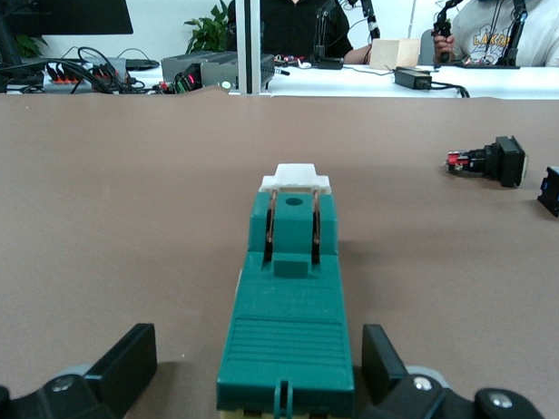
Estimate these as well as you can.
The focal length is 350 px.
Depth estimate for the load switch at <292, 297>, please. 14.1 centimetres.
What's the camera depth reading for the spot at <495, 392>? 9.7 centimetres.
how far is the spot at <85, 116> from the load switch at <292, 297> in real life 51.6 centimetres.
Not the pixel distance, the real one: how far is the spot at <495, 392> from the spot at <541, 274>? 14.5 centimetres.
